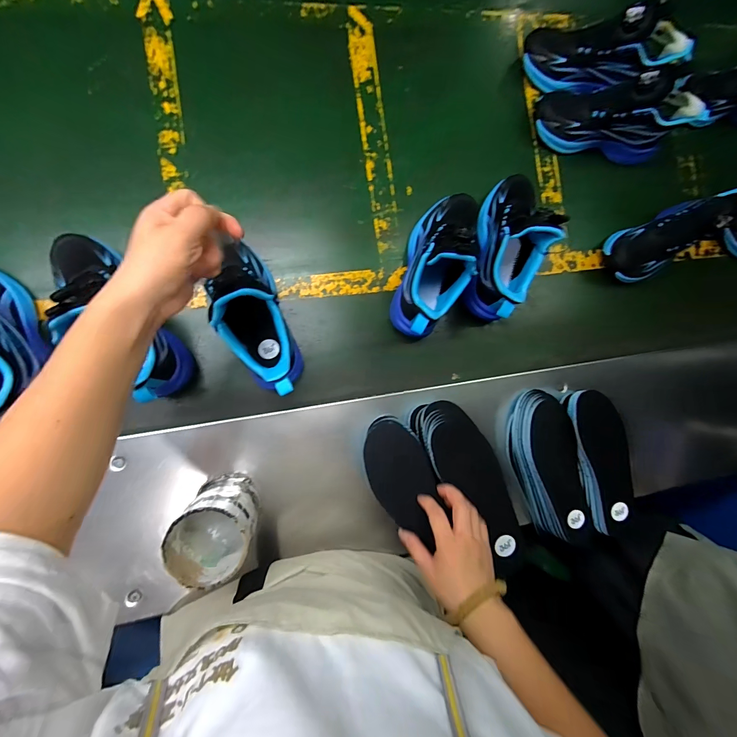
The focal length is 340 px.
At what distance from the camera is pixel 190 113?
1.623 feet

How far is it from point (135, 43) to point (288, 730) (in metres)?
0.783

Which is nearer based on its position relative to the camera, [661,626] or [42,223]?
[42,223]

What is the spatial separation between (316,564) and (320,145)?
1.928ft

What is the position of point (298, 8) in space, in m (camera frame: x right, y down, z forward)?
(-0.107, -0.551, 0.526)

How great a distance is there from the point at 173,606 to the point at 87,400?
369 mm

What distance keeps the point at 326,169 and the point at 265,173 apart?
0.092 meters

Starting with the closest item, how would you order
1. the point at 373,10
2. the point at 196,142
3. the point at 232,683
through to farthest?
the point at 232,683, the point at 196,142, the point at 373,10

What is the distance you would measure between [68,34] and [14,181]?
8.46 inches

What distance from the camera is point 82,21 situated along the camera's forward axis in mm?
470

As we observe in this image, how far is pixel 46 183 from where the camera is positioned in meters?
0.456

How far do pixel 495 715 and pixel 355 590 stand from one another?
0.373ft

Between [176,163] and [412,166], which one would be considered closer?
[176,163]

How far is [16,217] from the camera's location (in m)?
0.451

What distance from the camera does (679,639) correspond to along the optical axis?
49.9cm

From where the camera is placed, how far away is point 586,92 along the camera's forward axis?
1.794 ft

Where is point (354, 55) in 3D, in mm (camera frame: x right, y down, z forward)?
(-22, -489, 538)

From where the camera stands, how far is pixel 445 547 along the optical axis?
0.353 meters

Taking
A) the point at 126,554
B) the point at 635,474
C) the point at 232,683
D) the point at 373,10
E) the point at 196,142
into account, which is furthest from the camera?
the point at 635,474

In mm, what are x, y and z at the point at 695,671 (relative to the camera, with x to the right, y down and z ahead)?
(448, 416, 472)

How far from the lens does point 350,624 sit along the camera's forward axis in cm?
23.9

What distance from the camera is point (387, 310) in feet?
1.778
